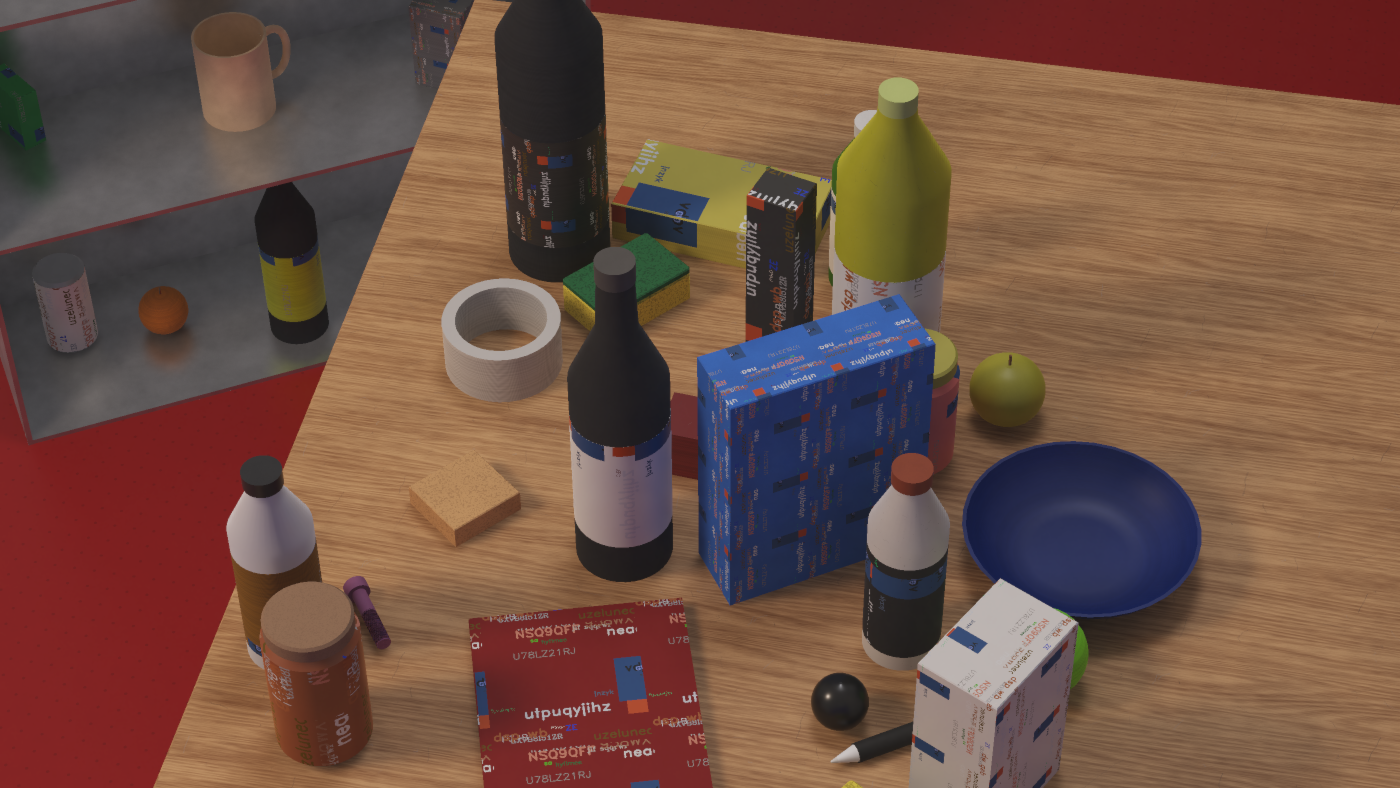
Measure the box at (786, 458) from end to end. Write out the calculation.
True span ≈ 18.3 cm
Edge pixels: (698, 486), (930, 413)
Apparent span = √((930 - 698)² + (486 - 413)²) = 243 px
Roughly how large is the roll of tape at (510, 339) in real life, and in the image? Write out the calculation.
True span ≈ 9.6 cm
Edge pixels: (443, 343), (561, 337)
Apparent span = √((561 - 443)² + (343 - 337)²) = 118 px
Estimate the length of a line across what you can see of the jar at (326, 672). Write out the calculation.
True span ≈ 7.0 cm
Edge pixels: (266, 680), (365, 667)
Apparent span = √((365 - 266)² + (680 - 667)²) = 100 px
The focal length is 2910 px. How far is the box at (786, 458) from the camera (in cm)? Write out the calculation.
Distance = focal length × true span / apparent span = 2910 × 18.3 / 243 = 219.1 cm
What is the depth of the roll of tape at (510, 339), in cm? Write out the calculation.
Distance = focal length × true span / apparent span = 2910 × 9.6 / 118 = 236.7 cm
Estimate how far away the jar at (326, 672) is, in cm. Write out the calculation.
Distance = focal length × true span / apparent span = 2910 × 7.0 / 100 = 203.7 cm
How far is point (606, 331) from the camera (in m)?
2.10
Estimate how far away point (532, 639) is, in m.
2.20
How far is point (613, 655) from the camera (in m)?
2.19
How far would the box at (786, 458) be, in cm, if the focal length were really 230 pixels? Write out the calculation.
Distance = focal length × true span / apparent span = 230 × 18.3 / 243 = 17.3 cm
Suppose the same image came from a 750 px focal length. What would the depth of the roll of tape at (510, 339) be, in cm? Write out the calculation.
Distance = focal length × true span / apparent span = 750 × 9.6 / 118 = 61.0 cm
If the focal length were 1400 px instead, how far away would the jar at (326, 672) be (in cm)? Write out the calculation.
Distance = focal length × true span / apparent span = 1400 × 7.0 / 100 = 98.0 cm
